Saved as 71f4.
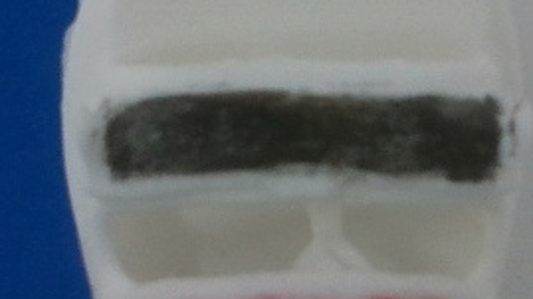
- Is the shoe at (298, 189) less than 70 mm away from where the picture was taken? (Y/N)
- N.
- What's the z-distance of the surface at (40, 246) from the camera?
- About 198 mm.
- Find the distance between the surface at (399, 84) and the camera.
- About 97 mm.
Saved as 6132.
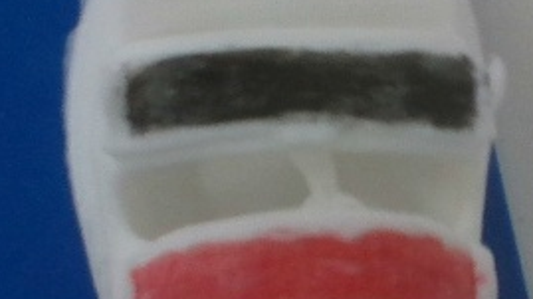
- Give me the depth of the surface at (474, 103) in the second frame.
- About 117 mm.
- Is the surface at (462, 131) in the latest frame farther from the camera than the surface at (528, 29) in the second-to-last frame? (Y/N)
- N.
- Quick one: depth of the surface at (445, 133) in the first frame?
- About 98 mm.
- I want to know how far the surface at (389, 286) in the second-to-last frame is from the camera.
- About 95 mm.
